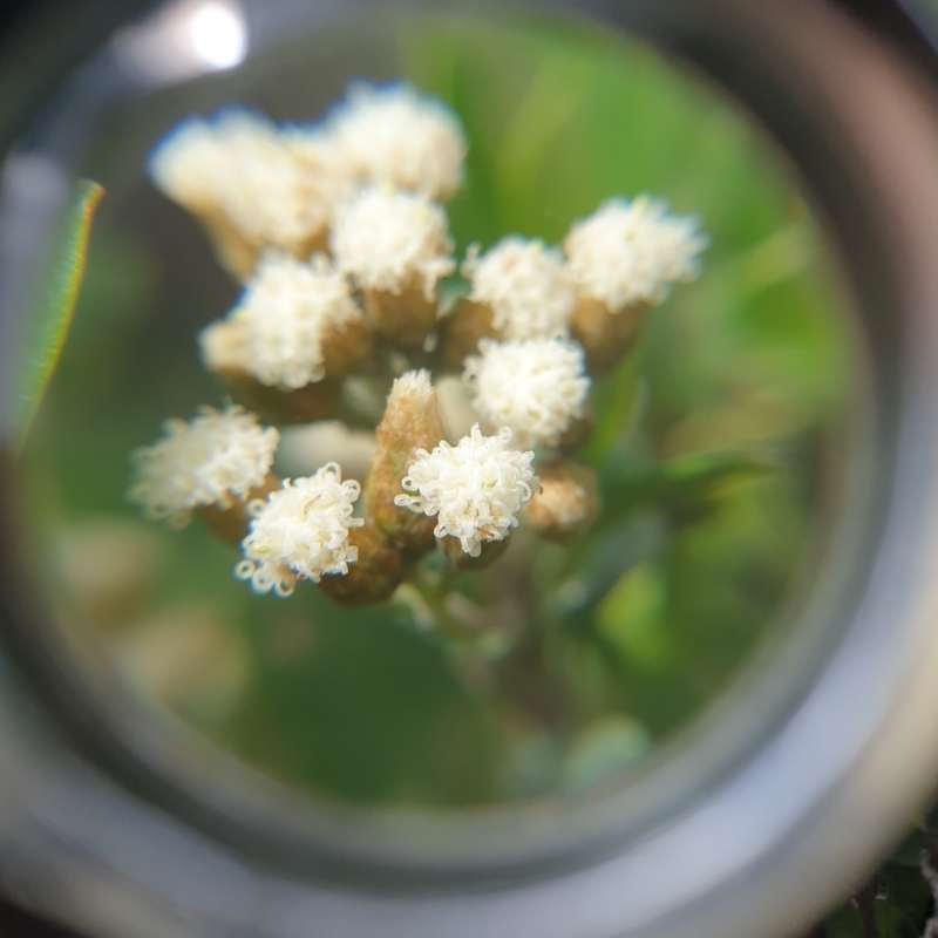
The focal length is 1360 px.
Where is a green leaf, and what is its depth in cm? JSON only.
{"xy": [56, 304], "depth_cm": 5.4}
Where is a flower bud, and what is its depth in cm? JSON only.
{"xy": [398, 457], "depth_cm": 4.3}
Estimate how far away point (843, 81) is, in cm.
4.5
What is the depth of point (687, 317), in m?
0.062
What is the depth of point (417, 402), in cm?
4.3
